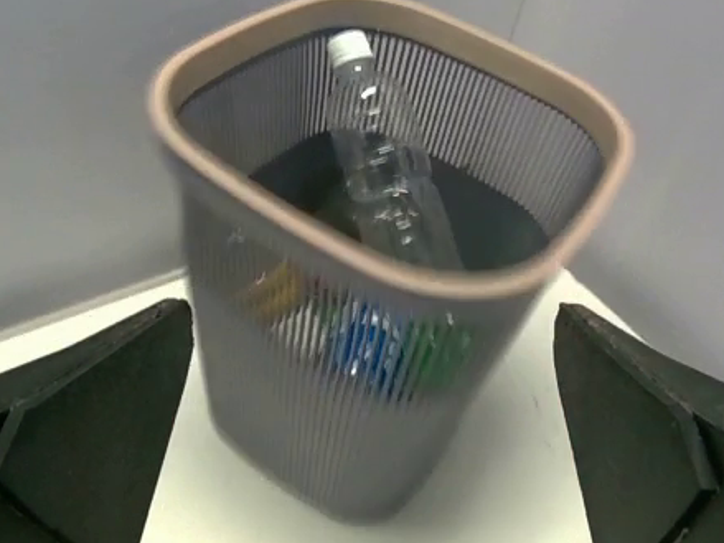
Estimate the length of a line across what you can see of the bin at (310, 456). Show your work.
Physical size ≈ 34.1 cm
Opposite edges: (207, 402), (461, 21)
Apparent size = √((461 - 207)² + (402 - 21)²) = 458 px
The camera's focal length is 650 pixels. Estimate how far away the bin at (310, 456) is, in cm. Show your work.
Depth = focal length · physical size / apparent size = 650 · 34.1 / 458 = 48.4 cm
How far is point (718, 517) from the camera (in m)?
0.071
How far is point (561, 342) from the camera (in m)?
0.141
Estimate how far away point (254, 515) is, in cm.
48.9
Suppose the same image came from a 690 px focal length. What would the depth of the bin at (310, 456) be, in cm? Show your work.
Depth = focal length · physical size / apparent size = 690 · 34.1 / 458 = 51.4 cm
